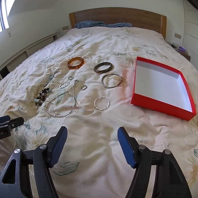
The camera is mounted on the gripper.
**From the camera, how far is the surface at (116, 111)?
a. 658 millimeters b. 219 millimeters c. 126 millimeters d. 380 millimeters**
b

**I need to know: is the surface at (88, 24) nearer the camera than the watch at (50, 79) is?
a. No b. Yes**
a

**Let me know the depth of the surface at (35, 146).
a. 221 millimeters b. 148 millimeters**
b

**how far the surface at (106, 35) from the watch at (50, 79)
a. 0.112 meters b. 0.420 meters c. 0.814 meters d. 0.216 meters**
c

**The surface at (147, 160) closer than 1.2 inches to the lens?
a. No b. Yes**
a

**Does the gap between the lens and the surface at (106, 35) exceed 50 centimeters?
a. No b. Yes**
b

